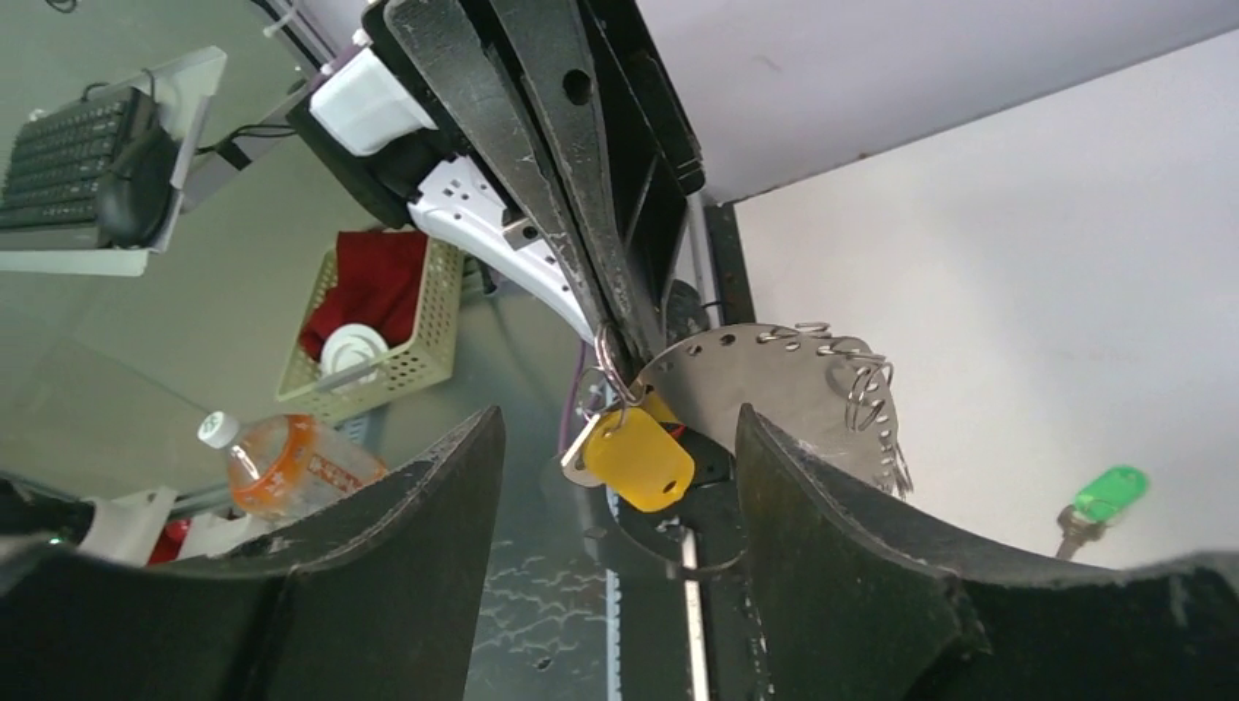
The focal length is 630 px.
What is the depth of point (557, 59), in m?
0.167
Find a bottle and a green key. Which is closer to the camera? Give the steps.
Bottle: at (298, 466), depth ≈ 59.2 cm
Green key: at (1116, 489), depth ≈ 42.0 cm
Depths: 42.0 < 59.2
Closer: green key
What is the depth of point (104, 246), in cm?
51.3
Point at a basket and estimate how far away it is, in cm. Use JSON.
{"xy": [415, 365], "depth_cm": 74.3}
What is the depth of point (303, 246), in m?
1.026
